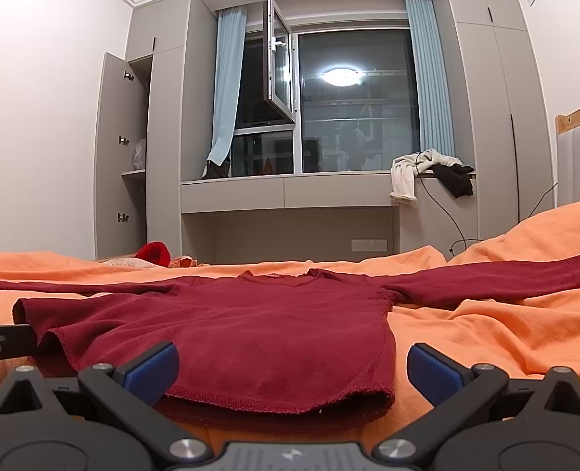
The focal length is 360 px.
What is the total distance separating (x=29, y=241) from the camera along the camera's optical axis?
1.629 meters

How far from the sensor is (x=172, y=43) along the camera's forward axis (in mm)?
2277

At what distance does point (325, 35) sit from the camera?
2.833 m

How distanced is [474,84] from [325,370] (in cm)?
224.7

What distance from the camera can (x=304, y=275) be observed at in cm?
72.8

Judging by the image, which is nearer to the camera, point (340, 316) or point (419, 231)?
point (340, 316)

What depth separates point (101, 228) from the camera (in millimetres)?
2215

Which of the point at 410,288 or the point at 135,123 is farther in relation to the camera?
the point at 135,123

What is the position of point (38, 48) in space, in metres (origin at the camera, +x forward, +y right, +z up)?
(1.535, -1.529, 1.171)

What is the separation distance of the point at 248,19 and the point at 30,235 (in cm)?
245.2

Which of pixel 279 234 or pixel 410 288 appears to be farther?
pixel 279 234

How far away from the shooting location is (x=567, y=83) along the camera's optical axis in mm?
1423

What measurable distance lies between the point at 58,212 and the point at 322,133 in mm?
2116

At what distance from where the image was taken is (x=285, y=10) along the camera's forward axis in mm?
2634

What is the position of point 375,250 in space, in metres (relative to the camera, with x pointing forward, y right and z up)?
(2.549, 0.626, -0.109)

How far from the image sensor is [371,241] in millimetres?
2559

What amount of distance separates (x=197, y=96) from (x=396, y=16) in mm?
1778
